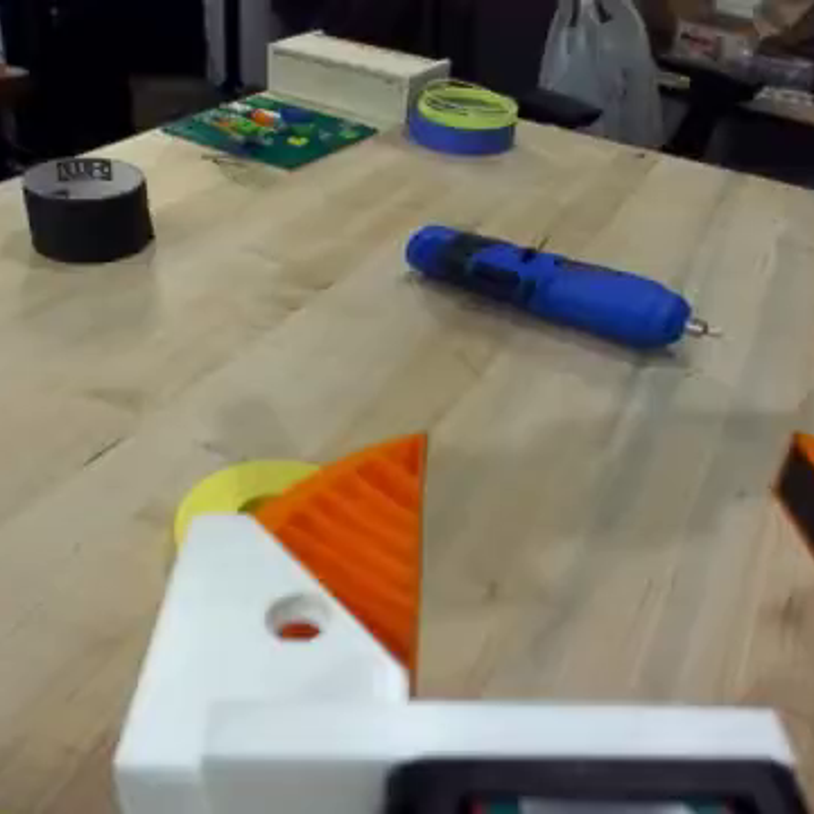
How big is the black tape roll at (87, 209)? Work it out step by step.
True span: about 8.2 cm
Opposite edges: (27, 217), (149, 202)
Span in the image = sqrt((149 - 27)^2 + (217 - 202)^2) = 123 px
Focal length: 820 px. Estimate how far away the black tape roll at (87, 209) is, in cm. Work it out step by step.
Distance from the camera = focal length * true span / span in the image = 820 * 8.2 / 123 = 54.7 cm
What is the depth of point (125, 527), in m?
0.381
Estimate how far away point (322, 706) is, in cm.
10.4
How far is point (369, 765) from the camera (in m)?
0.096
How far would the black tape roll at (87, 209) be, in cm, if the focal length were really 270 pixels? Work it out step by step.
Distance from the camera = focal length * true span / span in the image = 270 * 8.2 / 123 = 18.0 cm
